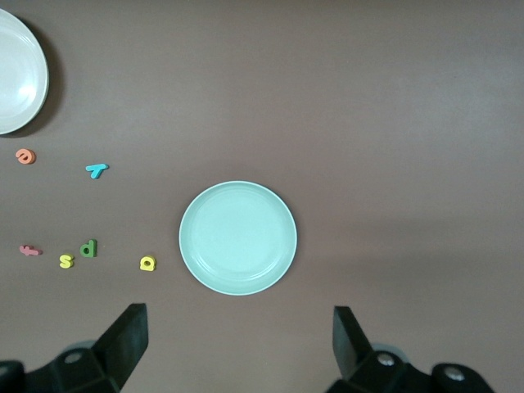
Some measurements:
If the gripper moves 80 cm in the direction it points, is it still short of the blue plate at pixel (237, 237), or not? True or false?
False
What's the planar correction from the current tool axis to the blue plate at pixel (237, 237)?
3.1 cm to the left, then 5.4 cm down
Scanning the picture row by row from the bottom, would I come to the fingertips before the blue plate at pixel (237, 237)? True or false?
True
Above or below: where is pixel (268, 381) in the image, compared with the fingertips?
Below
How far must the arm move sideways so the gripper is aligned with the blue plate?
3.1 cm to the left
